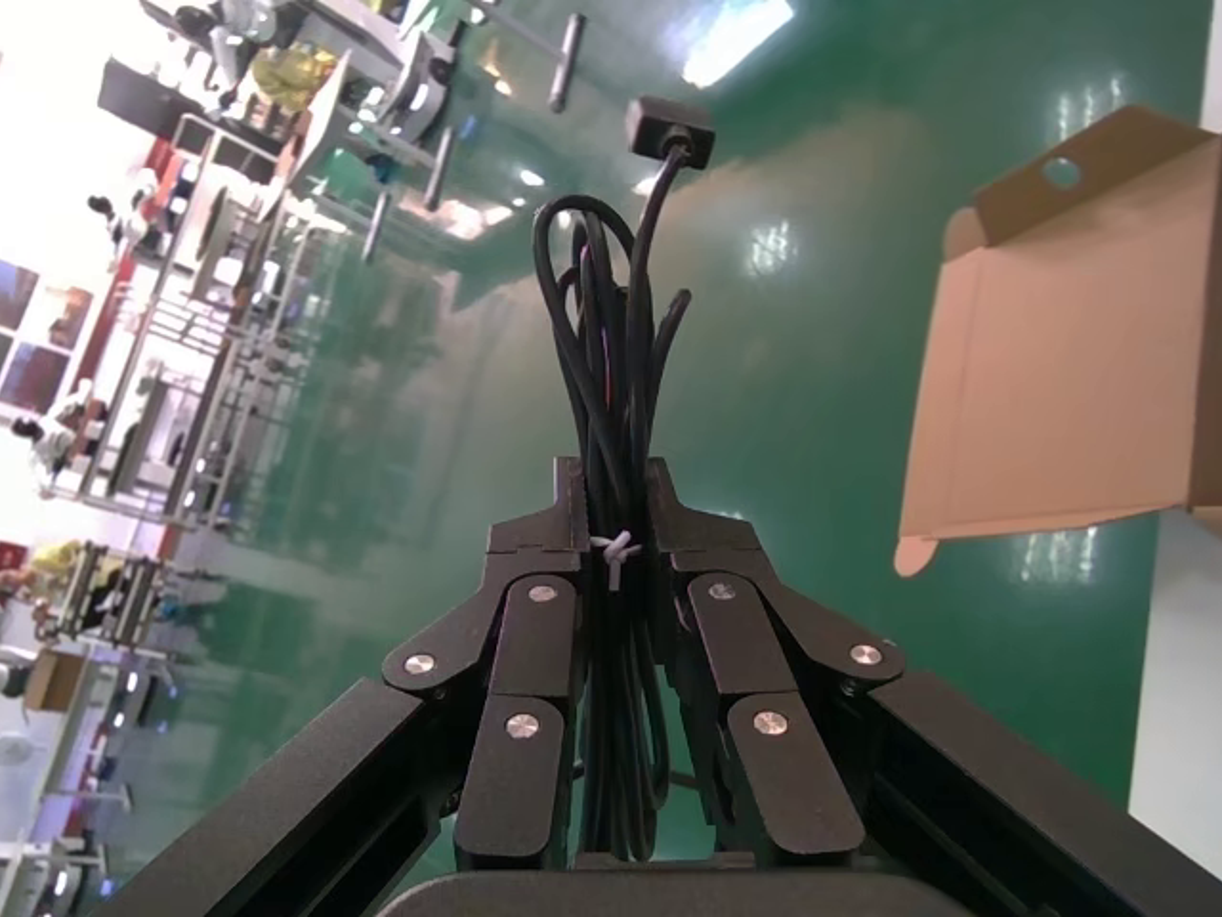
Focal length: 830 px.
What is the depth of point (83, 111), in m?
6.202
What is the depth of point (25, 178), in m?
6.078
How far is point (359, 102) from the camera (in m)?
4.197
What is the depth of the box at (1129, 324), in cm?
50.2
